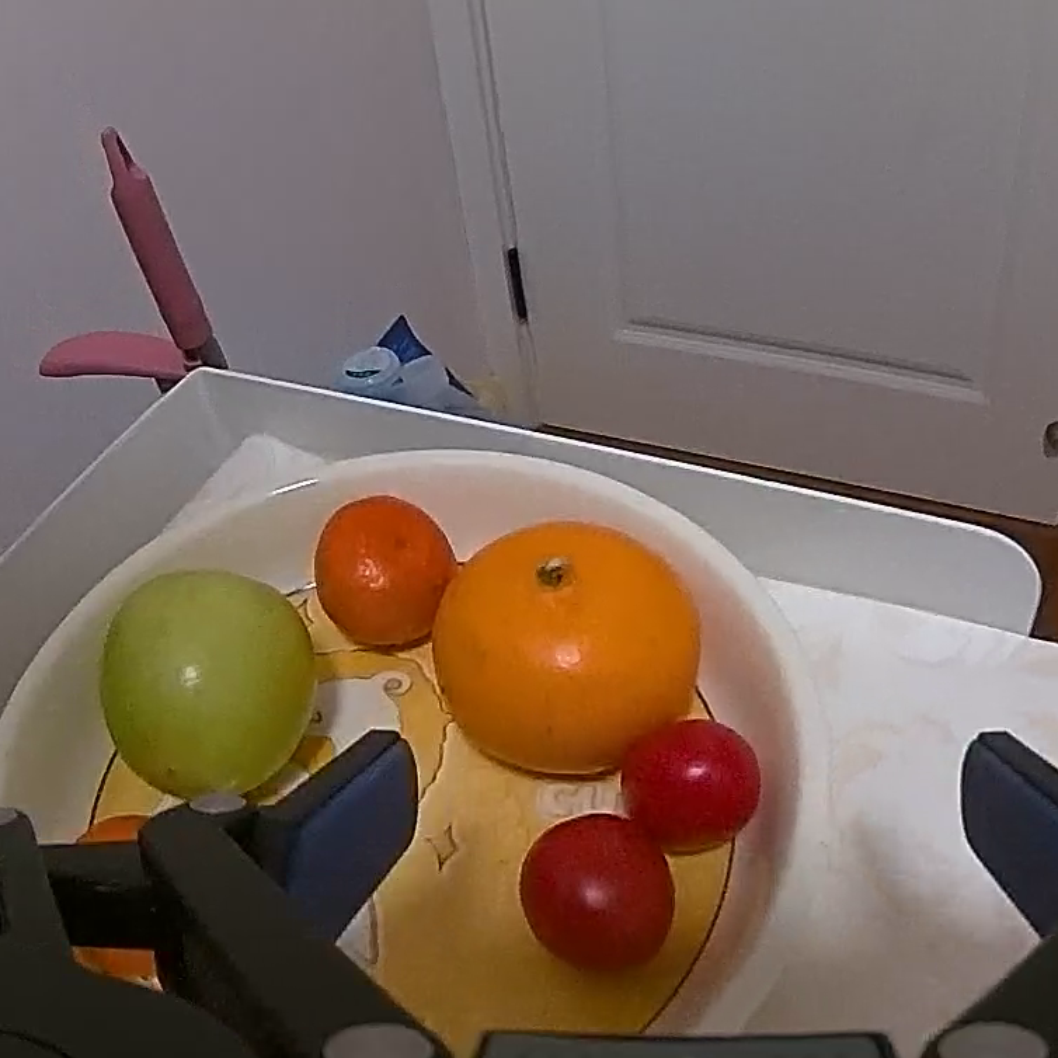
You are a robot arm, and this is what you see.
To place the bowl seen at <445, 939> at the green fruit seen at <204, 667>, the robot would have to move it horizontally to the left in the image.
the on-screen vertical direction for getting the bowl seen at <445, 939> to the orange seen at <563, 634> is up
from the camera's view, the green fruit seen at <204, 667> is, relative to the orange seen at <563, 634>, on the left.
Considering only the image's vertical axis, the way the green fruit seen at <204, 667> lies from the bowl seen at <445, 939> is up.
